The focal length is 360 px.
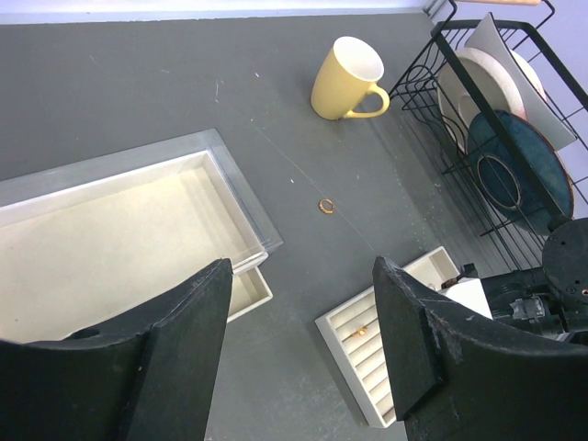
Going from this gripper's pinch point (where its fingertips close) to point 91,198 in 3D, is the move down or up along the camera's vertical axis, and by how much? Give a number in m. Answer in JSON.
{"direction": "up", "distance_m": 0.040}

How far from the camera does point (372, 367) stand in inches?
16.40

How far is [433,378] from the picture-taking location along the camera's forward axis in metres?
0.081

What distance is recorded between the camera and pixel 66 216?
0.322m

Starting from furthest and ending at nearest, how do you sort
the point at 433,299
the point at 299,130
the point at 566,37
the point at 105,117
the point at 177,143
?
the point at 566,37 → the point at 299,130 → the point at 105,117 → the point at 177,143 → the point at 433,299

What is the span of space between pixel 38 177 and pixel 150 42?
0.306m

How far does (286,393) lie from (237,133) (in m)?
0.332

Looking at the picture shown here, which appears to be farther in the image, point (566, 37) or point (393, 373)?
point (566, 37)

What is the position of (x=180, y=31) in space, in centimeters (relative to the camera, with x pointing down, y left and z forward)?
(-28.0, 17.5, 52.7)

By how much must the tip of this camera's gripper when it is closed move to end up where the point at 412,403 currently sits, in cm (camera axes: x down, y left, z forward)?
(3.0, -3.0, -5.3)

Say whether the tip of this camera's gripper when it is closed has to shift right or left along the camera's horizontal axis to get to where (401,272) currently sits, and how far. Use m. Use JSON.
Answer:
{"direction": "right", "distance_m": 0.036}

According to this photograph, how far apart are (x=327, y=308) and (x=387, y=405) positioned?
12.7 cm

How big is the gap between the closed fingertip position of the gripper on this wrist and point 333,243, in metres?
0.336

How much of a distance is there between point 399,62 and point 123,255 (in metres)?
0.647

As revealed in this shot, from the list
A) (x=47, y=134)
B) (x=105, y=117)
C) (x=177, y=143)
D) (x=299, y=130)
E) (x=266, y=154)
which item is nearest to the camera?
(x=177, y=143)

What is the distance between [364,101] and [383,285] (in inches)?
21.91

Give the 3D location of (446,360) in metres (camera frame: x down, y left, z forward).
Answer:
(0.029, -0.031, 0.074)

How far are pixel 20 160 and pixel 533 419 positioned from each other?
46.3 cm

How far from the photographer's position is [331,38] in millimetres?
667

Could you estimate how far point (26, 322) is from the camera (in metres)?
0.280

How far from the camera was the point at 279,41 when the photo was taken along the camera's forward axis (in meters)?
0.605

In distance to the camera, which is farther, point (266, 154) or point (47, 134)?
point (266, 154)

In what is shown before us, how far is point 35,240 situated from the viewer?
12.02 inches

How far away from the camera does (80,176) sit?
298 mm

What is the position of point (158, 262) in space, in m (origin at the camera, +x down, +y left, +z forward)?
(0.039, 0.133, 0.338)

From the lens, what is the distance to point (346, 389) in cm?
40.8

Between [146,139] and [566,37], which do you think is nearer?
[146,139]
